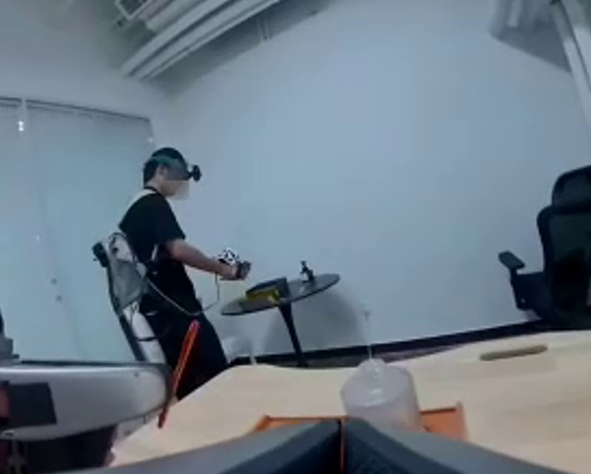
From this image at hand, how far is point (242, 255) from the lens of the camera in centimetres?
263.6

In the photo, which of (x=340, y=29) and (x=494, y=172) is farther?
(x=340, y=29)

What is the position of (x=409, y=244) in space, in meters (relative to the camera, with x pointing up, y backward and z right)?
(-0.046, -2.062, 0.745)

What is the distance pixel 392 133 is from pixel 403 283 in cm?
100.5

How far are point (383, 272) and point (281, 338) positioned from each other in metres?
1.007

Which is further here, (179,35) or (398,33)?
(179,35)

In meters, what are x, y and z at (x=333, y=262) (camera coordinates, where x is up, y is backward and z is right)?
(-0.178, -2.316, 0.269)

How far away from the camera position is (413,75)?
194.4cm

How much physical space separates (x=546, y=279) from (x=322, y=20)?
7.348 feet

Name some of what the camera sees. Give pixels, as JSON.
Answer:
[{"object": "small clear bottle", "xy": [379, 390]}, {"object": "knife", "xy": [190, 342]}]

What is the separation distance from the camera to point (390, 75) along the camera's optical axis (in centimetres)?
201.4

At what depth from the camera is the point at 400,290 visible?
2.123 metres

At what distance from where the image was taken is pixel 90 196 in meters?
2.158

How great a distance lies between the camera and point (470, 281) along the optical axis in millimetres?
1904

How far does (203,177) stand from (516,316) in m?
2.591

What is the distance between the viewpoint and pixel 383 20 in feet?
6.540

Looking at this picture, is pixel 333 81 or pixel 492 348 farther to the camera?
pixel 333 81

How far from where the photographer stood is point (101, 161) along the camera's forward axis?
7.443 ft
